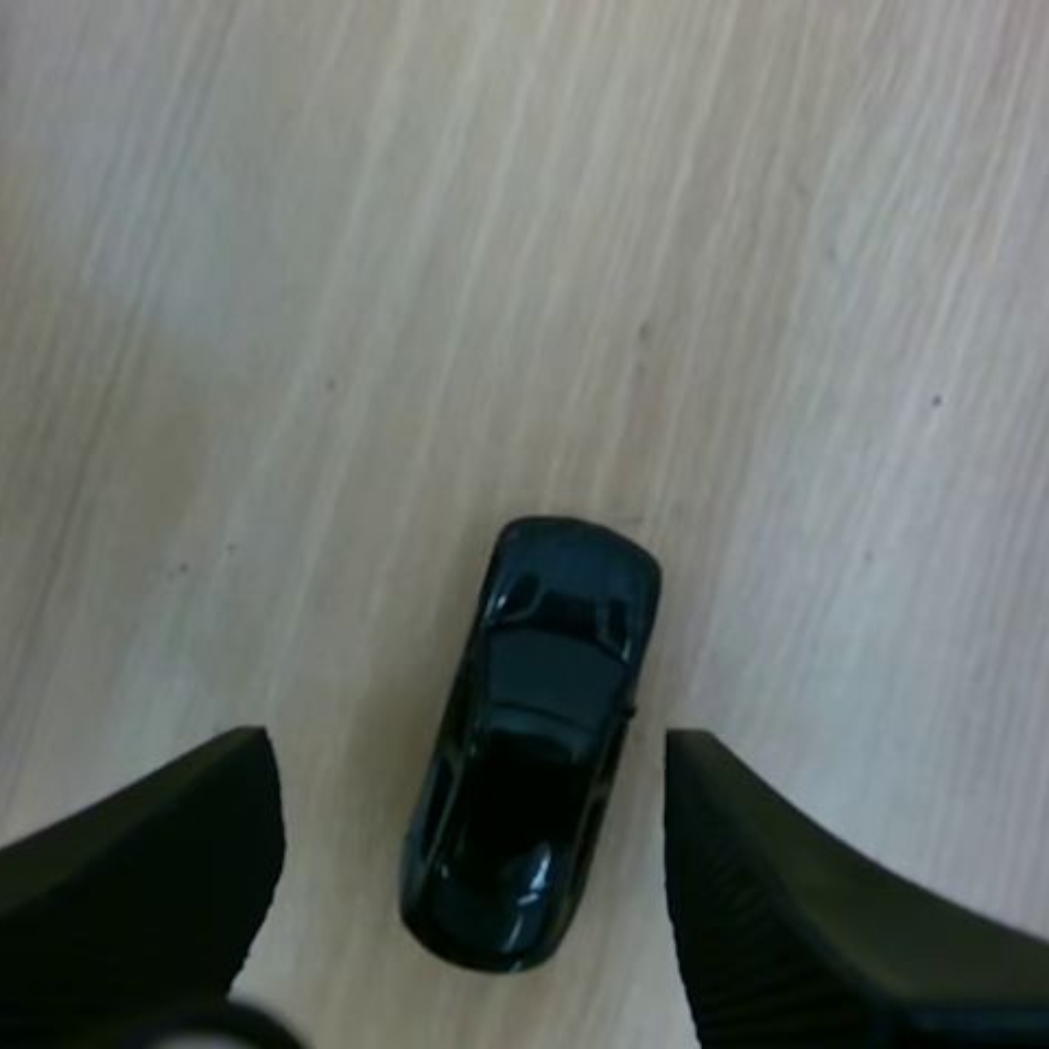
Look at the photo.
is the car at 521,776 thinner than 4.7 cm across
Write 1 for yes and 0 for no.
1
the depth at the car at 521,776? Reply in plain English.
The camera sees the car at 521,776 at a depth of 12.2 cm.
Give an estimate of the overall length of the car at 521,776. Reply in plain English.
The overall length of the car at 521,776 works out to 6.8 cm.
